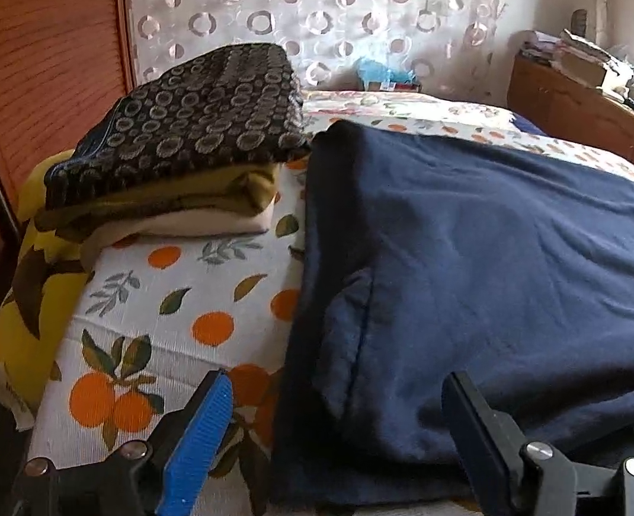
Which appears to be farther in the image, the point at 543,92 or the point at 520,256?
the point at 543,92

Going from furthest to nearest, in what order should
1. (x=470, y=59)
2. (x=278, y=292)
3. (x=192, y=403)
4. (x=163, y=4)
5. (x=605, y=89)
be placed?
(x=470, y=59), (x=163, y=4), (x=605, y=89), (x=278, y=292), (x=192, y=403)

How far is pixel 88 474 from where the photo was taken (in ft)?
0.205

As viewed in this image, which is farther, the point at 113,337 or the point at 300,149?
the point at 300,149

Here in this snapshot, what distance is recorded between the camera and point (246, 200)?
0.190m

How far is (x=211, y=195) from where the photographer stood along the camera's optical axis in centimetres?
18.7

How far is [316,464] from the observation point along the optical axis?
4.03 inches

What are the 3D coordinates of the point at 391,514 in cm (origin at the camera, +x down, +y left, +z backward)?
(8.0, -2.3, -9.3)

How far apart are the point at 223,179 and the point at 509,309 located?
0.505 ft

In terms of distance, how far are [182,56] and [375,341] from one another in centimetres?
189.9

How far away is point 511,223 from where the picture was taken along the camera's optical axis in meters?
0.192

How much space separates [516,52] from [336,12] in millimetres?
1038

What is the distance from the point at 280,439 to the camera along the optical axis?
0.108 m

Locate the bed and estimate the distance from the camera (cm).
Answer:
[204,303], 15.7 cm

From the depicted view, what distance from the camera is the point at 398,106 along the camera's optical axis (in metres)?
1.173

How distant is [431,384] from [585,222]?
0.670 feet

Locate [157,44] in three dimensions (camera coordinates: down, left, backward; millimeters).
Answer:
(-1070, 797, -1476)

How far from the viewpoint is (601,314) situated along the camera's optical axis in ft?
0.502
